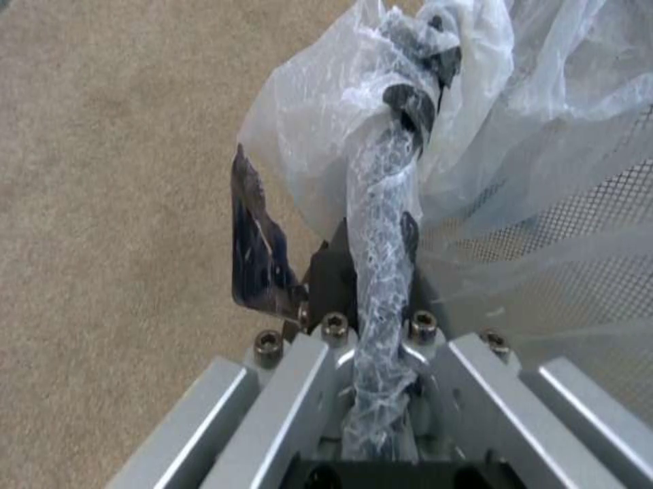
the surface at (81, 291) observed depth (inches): 13
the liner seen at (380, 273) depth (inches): 4
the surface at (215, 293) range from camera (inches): 14
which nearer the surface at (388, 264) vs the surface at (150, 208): surface at (388, 264)
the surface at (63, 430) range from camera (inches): 12
